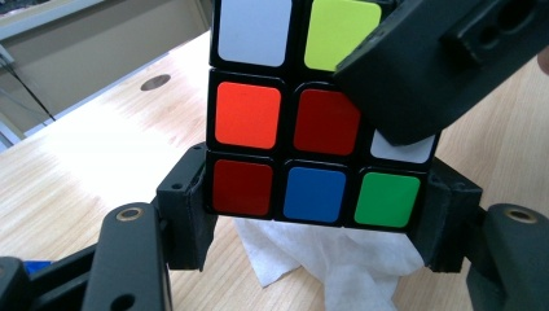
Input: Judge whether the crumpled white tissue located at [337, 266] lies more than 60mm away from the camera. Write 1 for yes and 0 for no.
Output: 1
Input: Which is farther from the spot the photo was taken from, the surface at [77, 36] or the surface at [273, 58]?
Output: the surface at [77, 36]
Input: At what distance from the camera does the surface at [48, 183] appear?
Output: 295mm
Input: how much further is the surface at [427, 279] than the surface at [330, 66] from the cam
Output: 73mm
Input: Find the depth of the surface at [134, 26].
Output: 1523mm
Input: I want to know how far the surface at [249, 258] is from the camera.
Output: 175mm
